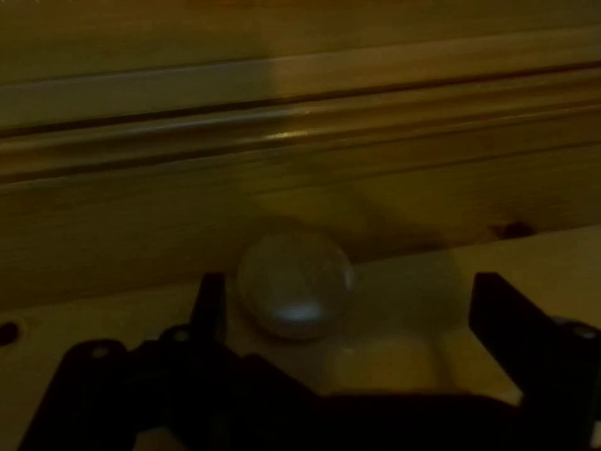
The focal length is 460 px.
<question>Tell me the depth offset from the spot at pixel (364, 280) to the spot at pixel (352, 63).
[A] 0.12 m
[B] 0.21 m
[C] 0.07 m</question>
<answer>[C]</answer>
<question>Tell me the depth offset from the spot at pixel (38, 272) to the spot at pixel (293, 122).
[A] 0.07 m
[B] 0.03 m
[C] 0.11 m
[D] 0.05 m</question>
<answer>[D]</answer>
